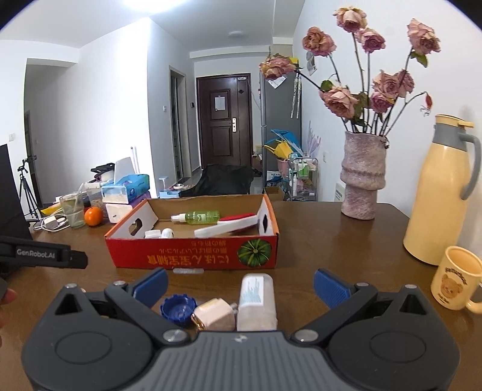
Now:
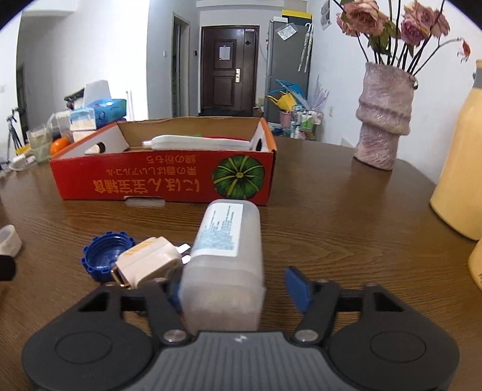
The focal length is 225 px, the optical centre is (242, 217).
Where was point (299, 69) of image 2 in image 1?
[292, 116]
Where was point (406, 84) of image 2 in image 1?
[379, 147]
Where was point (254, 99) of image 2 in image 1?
[252, 147]
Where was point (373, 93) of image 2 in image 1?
[351, 160]
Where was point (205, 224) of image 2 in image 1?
[245, 290]
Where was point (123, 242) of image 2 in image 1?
[187, 301]
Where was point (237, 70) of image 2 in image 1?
[233, 119]
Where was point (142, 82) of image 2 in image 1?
[146, 138]
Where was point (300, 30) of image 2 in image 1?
[289, 77]
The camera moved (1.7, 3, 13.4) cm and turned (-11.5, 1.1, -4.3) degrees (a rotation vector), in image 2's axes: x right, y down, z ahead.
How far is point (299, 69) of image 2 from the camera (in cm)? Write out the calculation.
Same point in image 1: (292, 116)
Lens distortion: too large to triangulate
Depth by eye ≈ 238.3 cm
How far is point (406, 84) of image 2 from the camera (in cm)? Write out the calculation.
Same point in image 1: (379, 147)
Lens distortion: too large to triangulate
Depth by eye ≈ 30.9 cm
